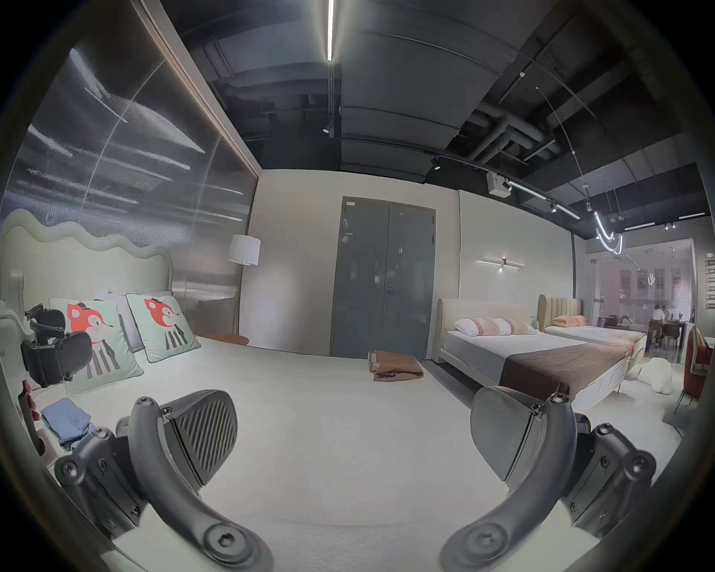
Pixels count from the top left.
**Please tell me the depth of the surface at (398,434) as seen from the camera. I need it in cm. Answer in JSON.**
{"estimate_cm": 56}

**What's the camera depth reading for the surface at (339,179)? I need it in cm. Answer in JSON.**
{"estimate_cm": 296}

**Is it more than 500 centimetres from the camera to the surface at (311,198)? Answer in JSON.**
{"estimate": false}

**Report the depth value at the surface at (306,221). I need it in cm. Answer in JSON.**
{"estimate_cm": 292}

